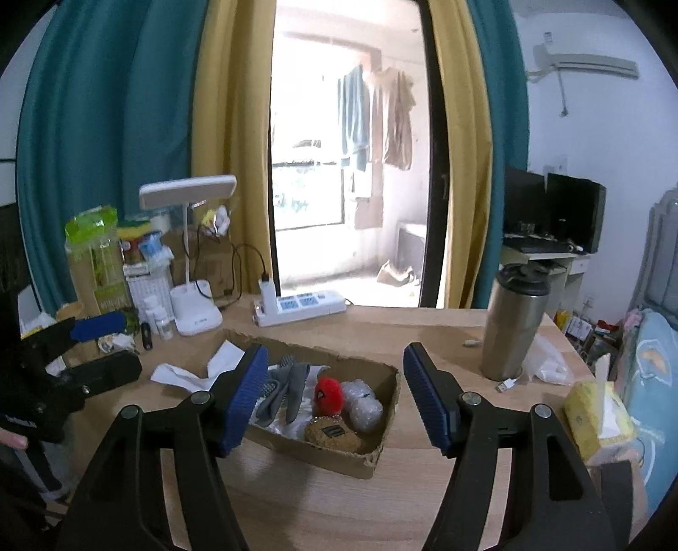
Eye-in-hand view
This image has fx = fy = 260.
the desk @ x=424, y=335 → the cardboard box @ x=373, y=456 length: 0.307 m.
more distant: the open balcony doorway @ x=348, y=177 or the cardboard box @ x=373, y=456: The open balcony doorway.
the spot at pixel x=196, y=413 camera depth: 0.073 m.
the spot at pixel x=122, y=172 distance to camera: 0.504 m.
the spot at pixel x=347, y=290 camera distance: 2.494 m.
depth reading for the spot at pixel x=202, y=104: 0.505 m.
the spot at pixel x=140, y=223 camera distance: 0.436 m.
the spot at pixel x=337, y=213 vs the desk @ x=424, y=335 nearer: The desk @ x=424, y=335.
